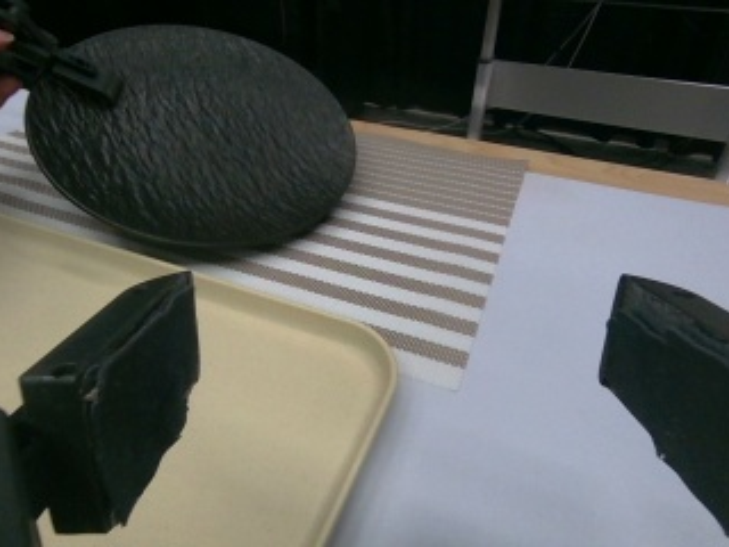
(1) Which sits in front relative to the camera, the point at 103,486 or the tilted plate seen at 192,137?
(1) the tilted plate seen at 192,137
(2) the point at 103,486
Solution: (2)
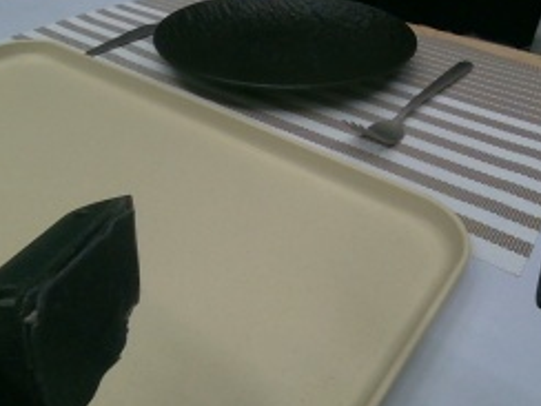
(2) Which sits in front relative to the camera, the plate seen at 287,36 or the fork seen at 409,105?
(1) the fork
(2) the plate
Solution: (1)
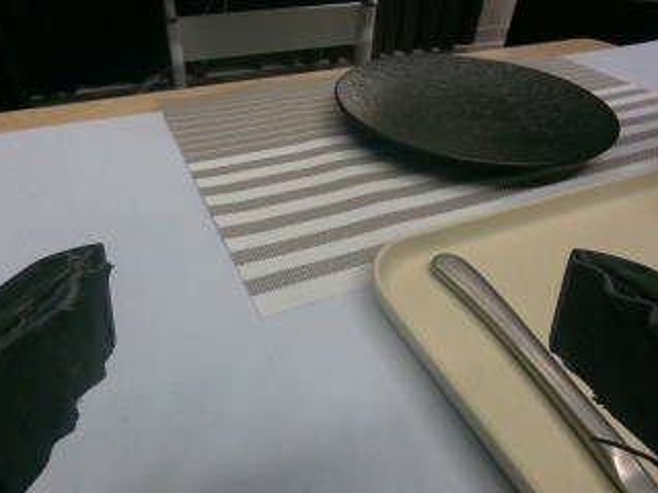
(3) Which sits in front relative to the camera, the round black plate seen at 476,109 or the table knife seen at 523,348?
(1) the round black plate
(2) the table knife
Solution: (2)
